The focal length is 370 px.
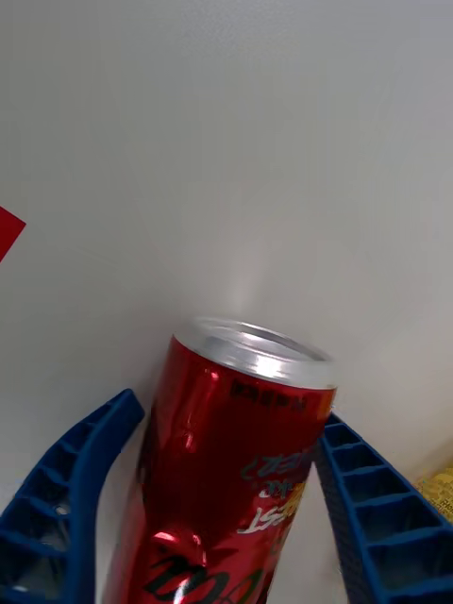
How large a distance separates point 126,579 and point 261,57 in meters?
0.17

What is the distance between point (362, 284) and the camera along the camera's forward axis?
15.5 centimetres

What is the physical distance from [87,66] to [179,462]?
0.12 meters

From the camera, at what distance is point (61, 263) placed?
0.402ft

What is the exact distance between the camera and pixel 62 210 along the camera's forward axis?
0.394 ft

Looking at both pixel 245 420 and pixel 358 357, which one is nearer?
pixel 245 420

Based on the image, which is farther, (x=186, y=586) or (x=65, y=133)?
(x=65, y=133)

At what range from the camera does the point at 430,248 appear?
0.528 feet

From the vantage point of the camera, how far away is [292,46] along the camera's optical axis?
13.0cm

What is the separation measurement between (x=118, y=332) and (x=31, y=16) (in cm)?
10.0

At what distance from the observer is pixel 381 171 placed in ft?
0.49

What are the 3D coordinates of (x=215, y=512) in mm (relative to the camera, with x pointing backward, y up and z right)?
(-94, -54, -2)

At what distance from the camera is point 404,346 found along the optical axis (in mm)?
166

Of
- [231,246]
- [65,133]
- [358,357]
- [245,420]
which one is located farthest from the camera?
[358,357]

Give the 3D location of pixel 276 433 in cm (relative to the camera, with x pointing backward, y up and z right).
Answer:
(-9.3, -3.3, 1.3)

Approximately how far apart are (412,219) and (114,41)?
13.0cm

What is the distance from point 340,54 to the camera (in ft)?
0.45

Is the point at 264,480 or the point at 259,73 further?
the point at 259,73

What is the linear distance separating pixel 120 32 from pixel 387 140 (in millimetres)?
105

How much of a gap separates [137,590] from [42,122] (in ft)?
0.46

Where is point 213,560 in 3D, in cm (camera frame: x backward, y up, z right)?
(-9.5, -6.7, -0.3)

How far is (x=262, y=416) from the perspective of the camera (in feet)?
0.30

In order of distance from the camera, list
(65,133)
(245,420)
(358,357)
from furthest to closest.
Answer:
(358,357)
(65,133)
(245,420)
